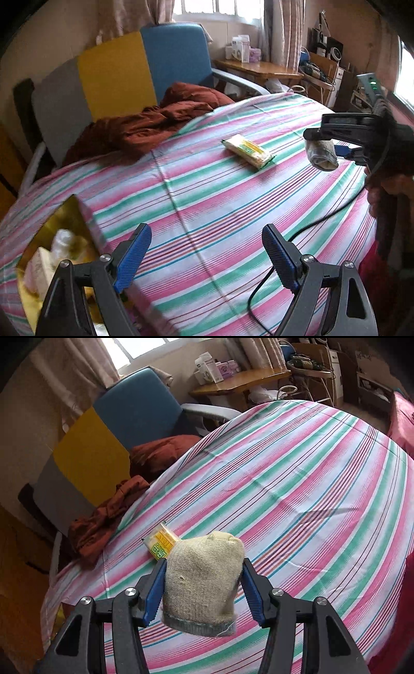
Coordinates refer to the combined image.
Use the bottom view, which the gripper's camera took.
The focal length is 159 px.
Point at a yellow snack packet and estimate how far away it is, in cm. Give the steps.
Pixel: (162, 544)
Opposite edges: (149, 552), (172, 531)
Span in pixels = √((172 − 149)² + (552 − 531)²) = 31 px
True span ≈ 5.0 cm
Distance = focal length × true span / span in pixels = 159 × 5.0 / 31 = 25.6 cm
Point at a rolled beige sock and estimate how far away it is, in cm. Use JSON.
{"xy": [203, 578], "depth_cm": 9.3}
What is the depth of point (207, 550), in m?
0.099
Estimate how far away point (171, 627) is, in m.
0.088
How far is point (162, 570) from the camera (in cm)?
10.0
